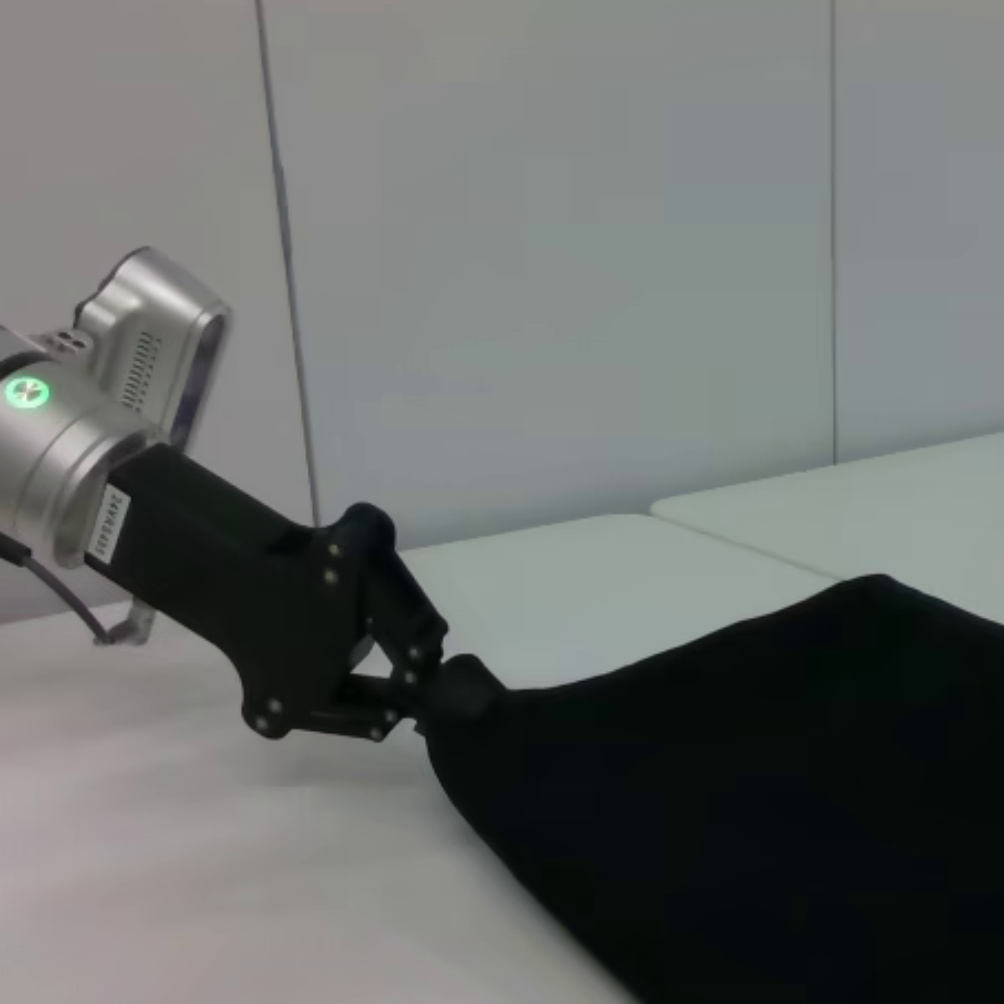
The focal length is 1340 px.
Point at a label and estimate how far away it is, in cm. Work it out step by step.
Position in the image: (116, 506)
Opposite edges: (97, 559), (119, 491)
Span in the image = √((119 - 97)² + (559 - 491)²) = 71 px
Actual span ≈ 2.5 cm
Distance from the camera = focal length · actual span / span in the image = 1340 · 2.5 / 71 = 47.2 cm
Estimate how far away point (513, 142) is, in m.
0.828
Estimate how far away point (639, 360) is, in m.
0.902
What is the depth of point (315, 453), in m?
0.799
